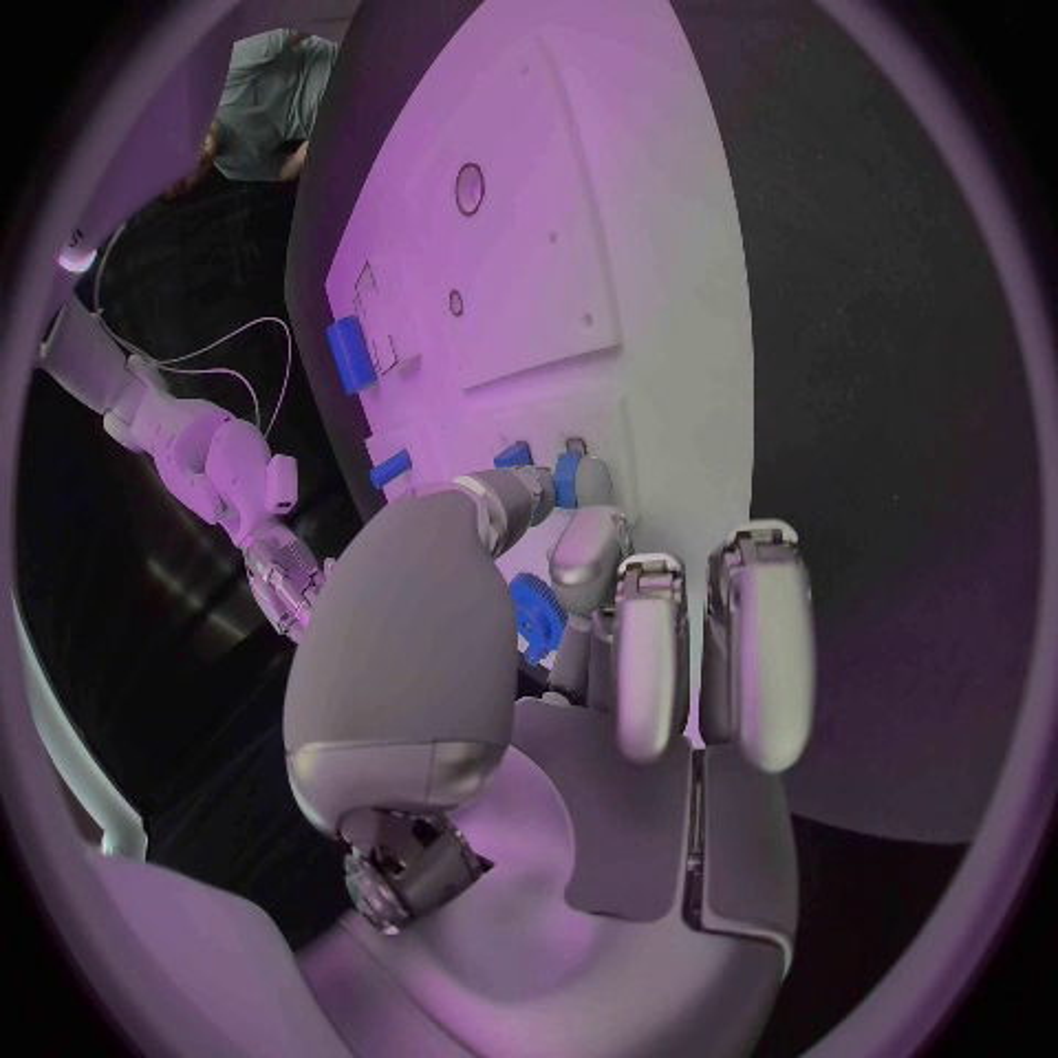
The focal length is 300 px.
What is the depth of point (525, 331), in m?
0.130
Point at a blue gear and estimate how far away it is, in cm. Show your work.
Position in the image: (530, 616)
Edge pixels: (535, 576), (547, 654)
Size in the image = sqrt((547 - 535)^2 + (654 - 576)^2) = 79 px
Actual size ≈ 6.0 cm
Distance from the camera = focal length * actual size / size in the image = 300 * 6.0 / 79 = 22.8 cm
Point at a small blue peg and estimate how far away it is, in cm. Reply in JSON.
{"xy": [569, 472], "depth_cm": 12.9}
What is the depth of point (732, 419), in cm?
9.6
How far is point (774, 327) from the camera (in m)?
0.073
